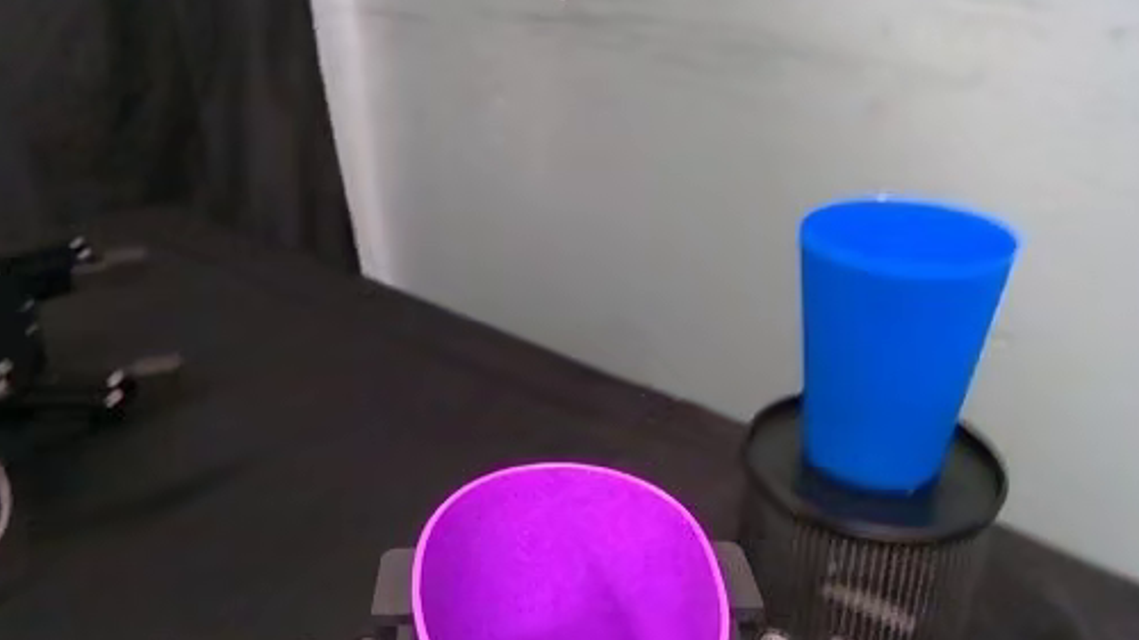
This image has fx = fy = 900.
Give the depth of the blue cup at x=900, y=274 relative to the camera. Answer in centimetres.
Close to 25.1 cm.
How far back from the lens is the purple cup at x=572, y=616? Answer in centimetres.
17.1 cm from the camera.
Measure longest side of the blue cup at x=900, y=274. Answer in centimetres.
Maybe 9.6 cm.
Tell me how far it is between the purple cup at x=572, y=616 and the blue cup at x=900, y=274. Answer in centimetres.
Around 14.3 cm.
